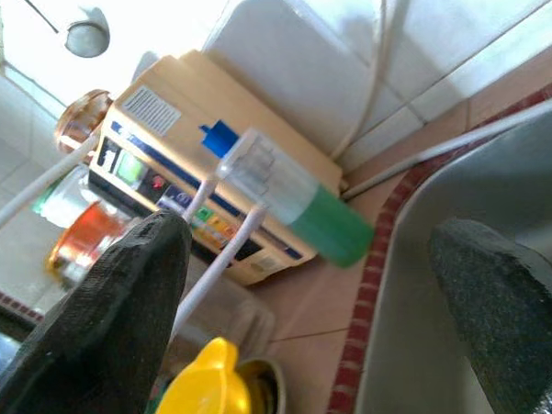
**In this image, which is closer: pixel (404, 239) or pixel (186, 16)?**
Pixel (404, 239)

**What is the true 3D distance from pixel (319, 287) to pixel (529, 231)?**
9.0 in

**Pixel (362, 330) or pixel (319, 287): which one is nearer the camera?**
Pixel (362, 330)

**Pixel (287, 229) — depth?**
15.6 in

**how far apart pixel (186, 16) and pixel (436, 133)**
13.3 in

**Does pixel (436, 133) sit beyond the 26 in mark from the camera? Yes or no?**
No

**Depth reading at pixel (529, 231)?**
14.9 in

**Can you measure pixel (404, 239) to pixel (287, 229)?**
4.8 in

